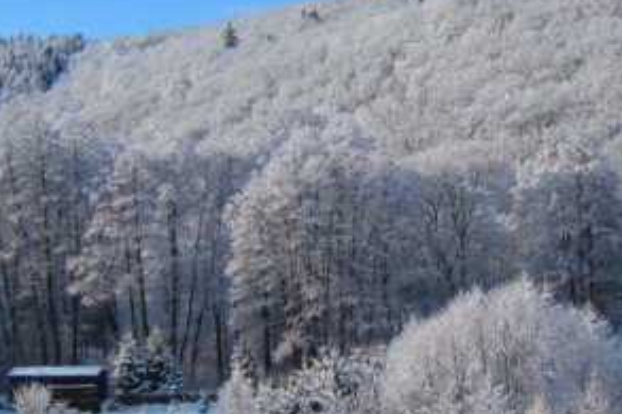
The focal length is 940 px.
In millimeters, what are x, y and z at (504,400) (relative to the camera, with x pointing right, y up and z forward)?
(6583, -6578, 31553)

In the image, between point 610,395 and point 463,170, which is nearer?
point 610,395

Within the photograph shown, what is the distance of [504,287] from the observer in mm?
37720

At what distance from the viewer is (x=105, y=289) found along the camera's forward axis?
48.0 metres

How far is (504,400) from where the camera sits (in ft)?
104

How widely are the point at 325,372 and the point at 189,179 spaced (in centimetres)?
2145

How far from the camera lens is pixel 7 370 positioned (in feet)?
164

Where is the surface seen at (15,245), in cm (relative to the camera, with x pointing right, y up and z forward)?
(-1486, -194, 4963)

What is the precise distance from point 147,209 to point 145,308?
534cm

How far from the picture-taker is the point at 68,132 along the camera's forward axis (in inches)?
2091

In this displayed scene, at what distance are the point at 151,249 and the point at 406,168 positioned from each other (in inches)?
543

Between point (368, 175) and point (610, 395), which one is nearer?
point (610, 395)

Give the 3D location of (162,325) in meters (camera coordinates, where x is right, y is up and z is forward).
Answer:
(-7.82, -6.34, 51.25)

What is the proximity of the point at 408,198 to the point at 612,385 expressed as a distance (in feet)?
53.3

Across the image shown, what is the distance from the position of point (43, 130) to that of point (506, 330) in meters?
28.4

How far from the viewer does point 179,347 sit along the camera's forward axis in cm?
4999

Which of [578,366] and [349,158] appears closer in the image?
[578,366]

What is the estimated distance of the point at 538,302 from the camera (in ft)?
116

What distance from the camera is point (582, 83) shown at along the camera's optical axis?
75.9 meters

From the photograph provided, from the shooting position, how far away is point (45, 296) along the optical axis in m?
50.4

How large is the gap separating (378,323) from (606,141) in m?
29.3
